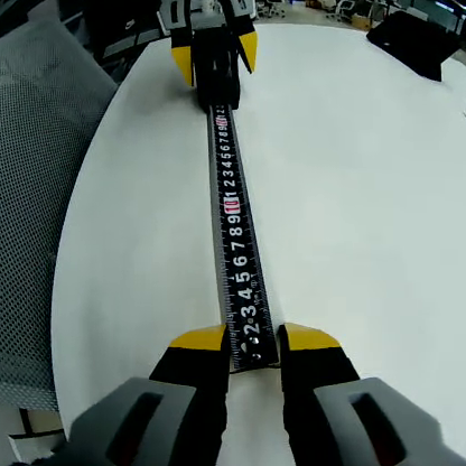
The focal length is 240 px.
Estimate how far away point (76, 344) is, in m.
0.12
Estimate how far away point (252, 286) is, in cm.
13.2
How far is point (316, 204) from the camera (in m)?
0.17
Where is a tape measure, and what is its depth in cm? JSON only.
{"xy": [252, 337], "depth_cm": 11.4}
